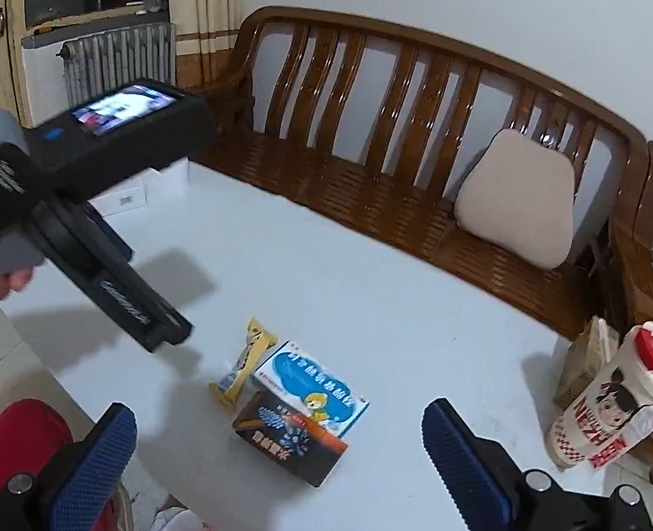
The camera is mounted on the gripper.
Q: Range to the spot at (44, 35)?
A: approximately 81.5 cm
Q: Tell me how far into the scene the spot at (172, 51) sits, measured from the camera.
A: approximately 118.0 cm
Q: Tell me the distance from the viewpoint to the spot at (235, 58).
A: approximately 135.8 cm
